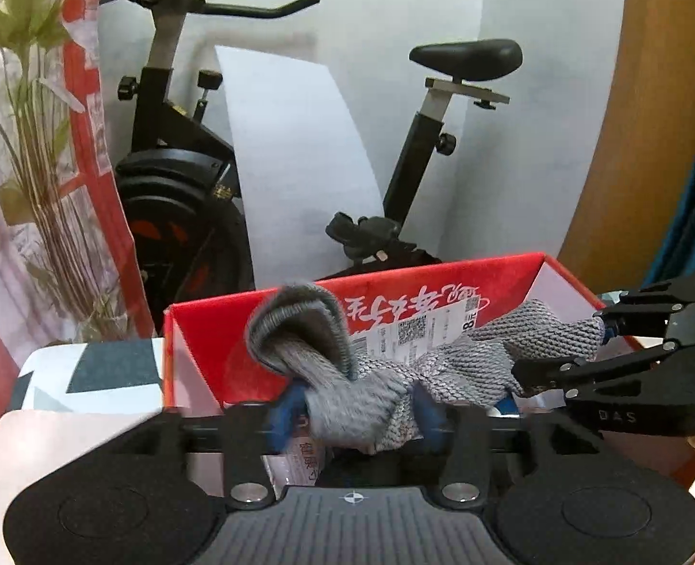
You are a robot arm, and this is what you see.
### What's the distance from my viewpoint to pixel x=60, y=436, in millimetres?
226 millimetres.

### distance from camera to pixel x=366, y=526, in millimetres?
49 millimetres.

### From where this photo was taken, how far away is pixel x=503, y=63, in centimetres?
56.8 centimetres.

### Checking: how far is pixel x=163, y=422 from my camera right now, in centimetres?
8.3 centimetres.

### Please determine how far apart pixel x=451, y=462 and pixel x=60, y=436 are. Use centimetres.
34.2 centimetres.

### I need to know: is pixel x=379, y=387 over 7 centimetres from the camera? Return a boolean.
True

